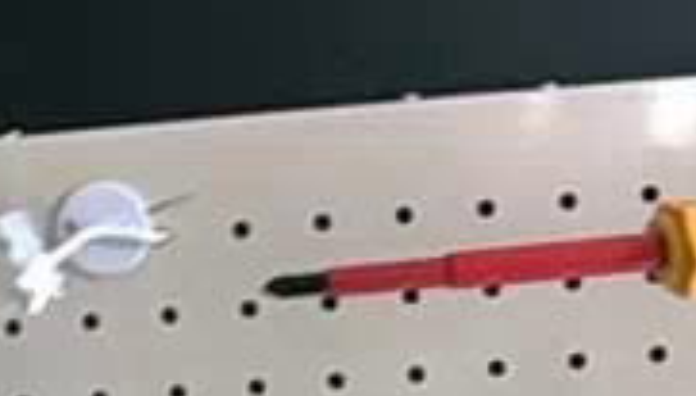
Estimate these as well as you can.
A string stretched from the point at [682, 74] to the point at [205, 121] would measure 18.1cm.
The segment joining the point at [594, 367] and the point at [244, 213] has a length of 13.9cm.
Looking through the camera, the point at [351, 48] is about 32.0cm away.
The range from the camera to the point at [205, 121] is 30.1cm.
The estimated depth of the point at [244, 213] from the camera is 30.0cm.
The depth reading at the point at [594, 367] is 30.9cm.
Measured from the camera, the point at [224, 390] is 30.4cm away.
